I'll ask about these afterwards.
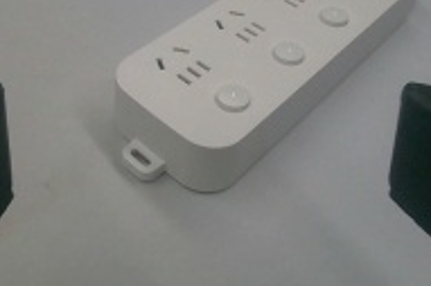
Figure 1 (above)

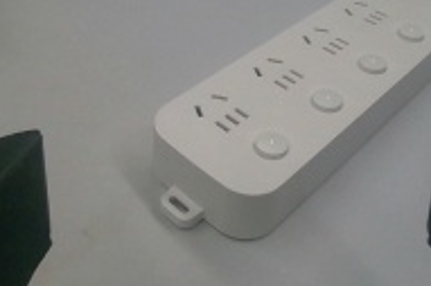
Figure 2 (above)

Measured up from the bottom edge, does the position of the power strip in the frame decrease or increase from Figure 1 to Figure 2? Decrease
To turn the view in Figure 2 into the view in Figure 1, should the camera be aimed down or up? Down
